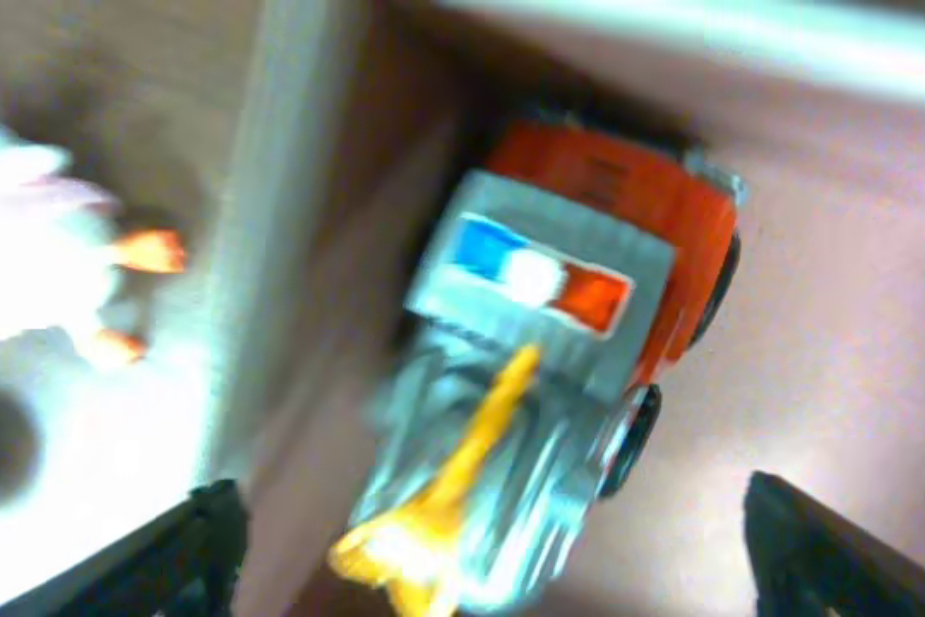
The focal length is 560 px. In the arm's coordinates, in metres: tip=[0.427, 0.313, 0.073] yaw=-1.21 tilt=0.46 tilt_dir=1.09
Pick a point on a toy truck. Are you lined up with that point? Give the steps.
Toy truck: at (562, 335)
Where the gripper would land: (491, 493)
Offset right in the picture ≈ 0.012 m
Offset up in the picture ≈ 0.029 m
Picture right, in the arm's axes = (cos(yaw), sin(yaw)) = (cos(-1.21), sin(-1.21)) = (0.353, -0.936)
Picture up, in the arm's axes = (-sin(yaw), cos(yaw)) = (0.936, 0.353)
Move = offset right × picture right + offset up × picture up = 0.012 × (0.353, -0.936) + 0.029 × (0.936, 0.353) = (0.031, -0.001) m
New position = tip + move = (0.427, 0.313) + (0.031, -0.001) = (0.458, 0.312) m
Length of the move = √(0.031² + (-0.001)²) = 0.031 m
Lined up (within 0.02 m)? 0.031 ≥ 0.02, so no
